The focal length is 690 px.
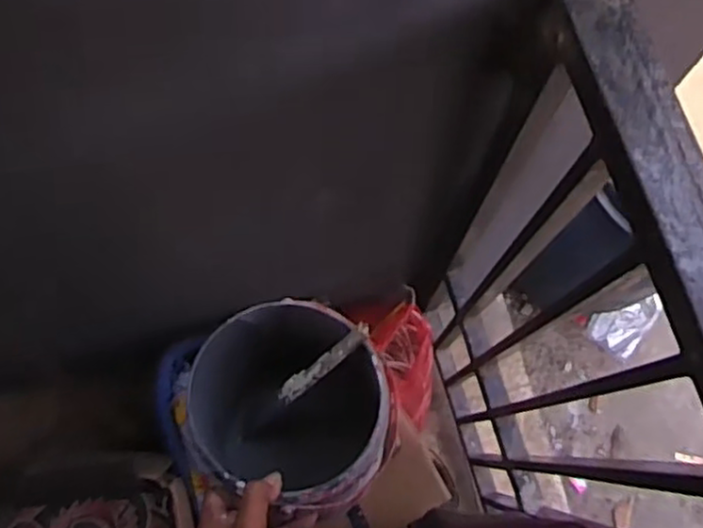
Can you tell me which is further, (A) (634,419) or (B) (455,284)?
(A) (634,419)

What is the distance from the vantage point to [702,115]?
4.332 feet

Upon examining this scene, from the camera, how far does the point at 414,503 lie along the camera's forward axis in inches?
47.55

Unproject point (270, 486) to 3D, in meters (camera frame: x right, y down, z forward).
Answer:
(-0.066, 0.181, 0.567)

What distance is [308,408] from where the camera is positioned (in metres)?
0.79

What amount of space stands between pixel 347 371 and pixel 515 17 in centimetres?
43.1

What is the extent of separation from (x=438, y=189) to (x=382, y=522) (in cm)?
65.5

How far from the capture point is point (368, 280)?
1.26 meters

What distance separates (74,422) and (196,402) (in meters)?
0.88

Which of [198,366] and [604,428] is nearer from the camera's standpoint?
[198,366]

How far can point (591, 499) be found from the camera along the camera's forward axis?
173.8 cm

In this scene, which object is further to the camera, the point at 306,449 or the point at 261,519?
the point at 306,449

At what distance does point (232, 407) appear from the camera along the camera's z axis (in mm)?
741

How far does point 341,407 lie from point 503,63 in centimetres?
42.1

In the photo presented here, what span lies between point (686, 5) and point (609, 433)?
1.42m

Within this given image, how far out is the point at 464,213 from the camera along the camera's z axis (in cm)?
97.6

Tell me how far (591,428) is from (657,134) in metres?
1.45

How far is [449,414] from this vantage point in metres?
1.52

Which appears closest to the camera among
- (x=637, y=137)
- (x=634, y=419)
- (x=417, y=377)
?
(x=637, y=137)

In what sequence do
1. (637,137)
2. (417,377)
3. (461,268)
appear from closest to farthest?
(637,137) < (461,268) < (417,377)

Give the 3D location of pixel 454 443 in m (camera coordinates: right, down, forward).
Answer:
(0.228, 0.396, 1.529)

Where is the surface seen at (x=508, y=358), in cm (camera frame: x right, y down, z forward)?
(36.1, 21.8, 159.3)

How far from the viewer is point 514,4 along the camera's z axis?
1.715 ft
